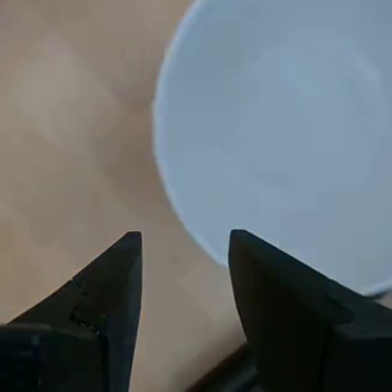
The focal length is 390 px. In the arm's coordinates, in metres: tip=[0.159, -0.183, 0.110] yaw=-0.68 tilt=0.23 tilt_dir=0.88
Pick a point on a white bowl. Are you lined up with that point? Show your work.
White bowl: pixel (336, 105)
Going straight down, the gripper lands at: (164, 187)
Error right in the image ≈ 0.097 m
Error up in the image ≈ 0.047 m
Image right, in the arm's axes = (cos(yaw), sin(yaw)) = (cos(-0.68), sin(-0.68)) = (0.778, -0.629)
Image up, in the arm's axes = (-sin(yaw), cos(yaw)) = (0.629, 0.778)
Move = error right × image right + error up × image up = 0.097 × (0.778, -0.629) + 0.047 × (0.629, 0.778) = (0.105, -0.024) m
Goal = tip + move = (0.159, -0.183) + (0.105, -0.024) = (0.264, -0.207) m
Length of the move = √(0.105² + (-0.024)²) = 0.108 m
Lined up (within 0.02 m)? 0.108 ≥ 0.02, so no
